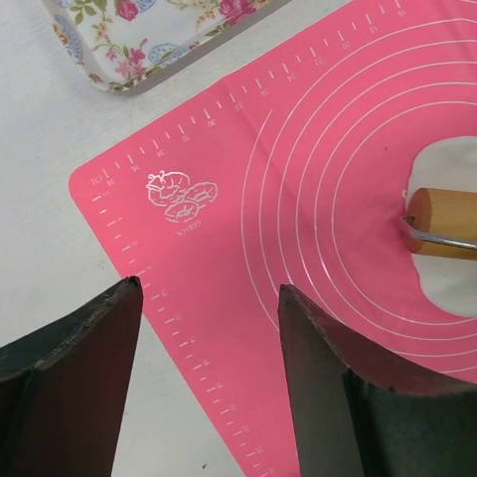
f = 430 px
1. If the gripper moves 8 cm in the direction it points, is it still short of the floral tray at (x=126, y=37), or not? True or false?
True
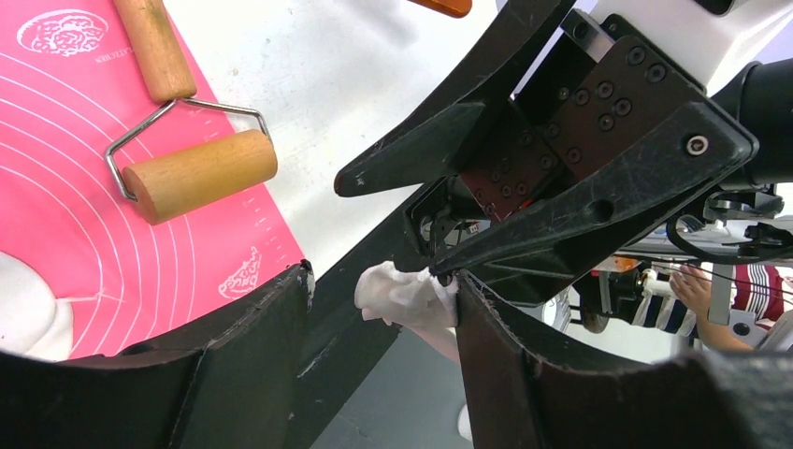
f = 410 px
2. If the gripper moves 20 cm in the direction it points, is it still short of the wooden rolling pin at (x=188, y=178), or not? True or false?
False
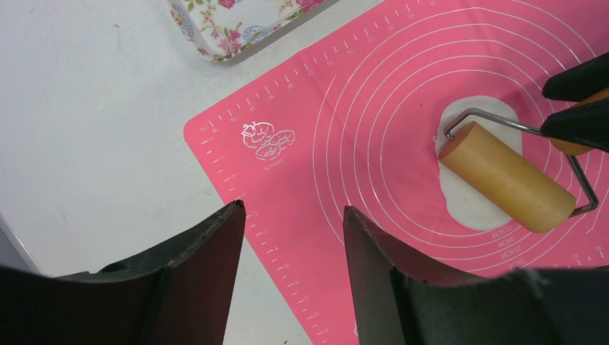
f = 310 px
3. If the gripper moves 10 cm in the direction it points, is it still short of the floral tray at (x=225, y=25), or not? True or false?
True
